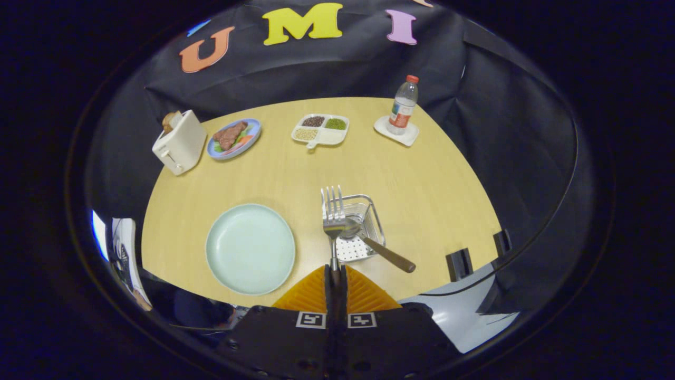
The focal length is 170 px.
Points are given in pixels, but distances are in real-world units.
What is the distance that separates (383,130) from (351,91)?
452 millimetres

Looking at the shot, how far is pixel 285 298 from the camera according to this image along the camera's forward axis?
0.274ft

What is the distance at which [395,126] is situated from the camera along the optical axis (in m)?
0.443

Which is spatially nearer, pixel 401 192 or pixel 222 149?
pixel 401 192

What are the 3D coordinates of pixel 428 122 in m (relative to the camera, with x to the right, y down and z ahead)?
(0.336, -0.322, 0.538)

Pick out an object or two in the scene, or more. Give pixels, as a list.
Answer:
- wire cutlery holder [363,227]

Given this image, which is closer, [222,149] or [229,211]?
[229,211]

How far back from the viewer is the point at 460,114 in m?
0.689

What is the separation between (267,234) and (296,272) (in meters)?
0.100

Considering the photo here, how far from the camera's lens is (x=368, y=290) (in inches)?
3.83

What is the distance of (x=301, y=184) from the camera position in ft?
1.238

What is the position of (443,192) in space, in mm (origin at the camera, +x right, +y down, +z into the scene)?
(250, -6, 366)

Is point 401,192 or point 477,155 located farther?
point 477,155

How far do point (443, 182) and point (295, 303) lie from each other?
43.3 cm

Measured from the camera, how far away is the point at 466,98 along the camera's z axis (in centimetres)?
57.7

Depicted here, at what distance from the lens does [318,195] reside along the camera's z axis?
0.362m

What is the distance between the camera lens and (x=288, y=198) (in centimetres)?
35.6

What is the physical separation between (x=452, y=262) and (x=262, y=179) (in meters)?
0.470
